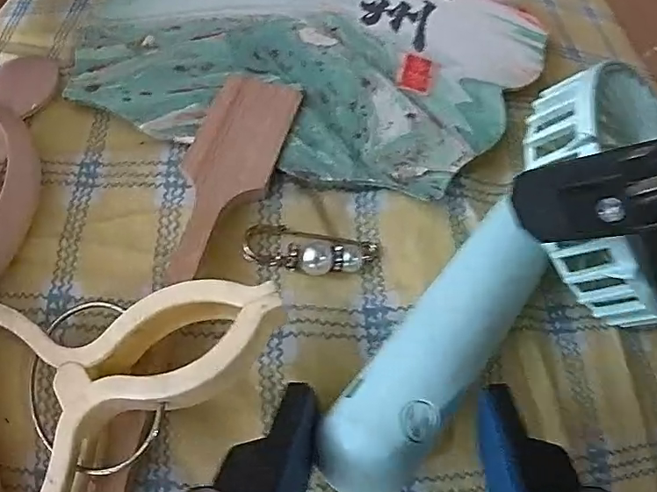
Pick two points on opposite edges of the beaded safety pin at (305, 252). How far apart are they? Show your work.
Physical span ≈ 3.6 cm
Edge pixels: (244, 242), (369, 264)
Span in pixels = sqrt((369 - 244)^2 + (264 - 242)^2) = 127 px
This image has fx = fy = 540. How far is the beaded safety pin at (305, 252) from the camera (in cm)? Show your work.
Depth = focal length * physical span / span in pixels = 540 * 3.6 / 127 = 15.3 cm
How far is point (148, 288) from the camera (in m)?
0.134
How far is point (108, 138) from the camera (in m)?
0.152
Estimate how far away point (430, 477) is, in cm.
12.7
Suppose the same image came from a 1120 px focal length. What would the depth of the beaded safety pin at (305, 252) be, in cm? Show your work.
Depth = focal length * physical span / span in pixels = 1120 * 3.6 / 127 = 31.7 cm
